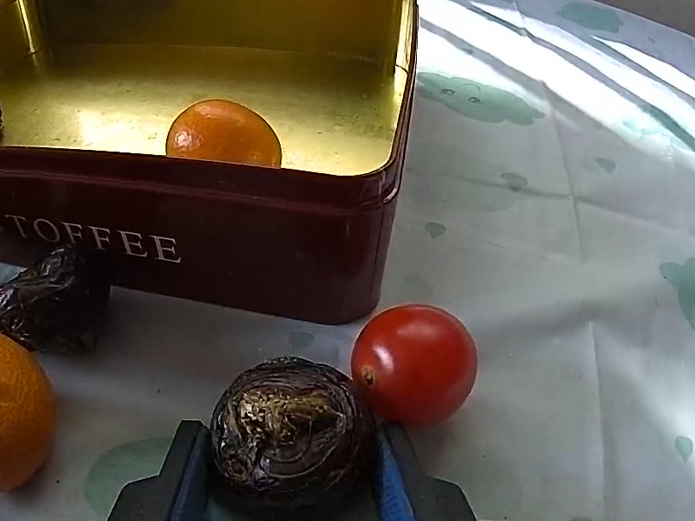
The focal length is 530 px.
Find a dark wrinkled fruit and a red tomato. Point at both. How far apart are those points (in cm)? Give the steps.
Dark wrinkled fruit: at (291, 424), depth ≈ 10.7 cm
Red tomato: at (411, 357), depth ≈ 11.7 cm
Gap in the image plane ≈ 3.0 cm
Depth gap = 11.7 - 10.7 = 1.0 cm
Distance = sqrt(gap in the image plane^2 + depth gap^2) = sqrt(3.0^2 + 1.0^2) = 3.2 cm
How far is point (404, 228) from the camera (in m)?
0.179
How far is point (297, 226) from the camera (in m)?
0.128
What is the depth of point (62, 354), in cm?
14.4
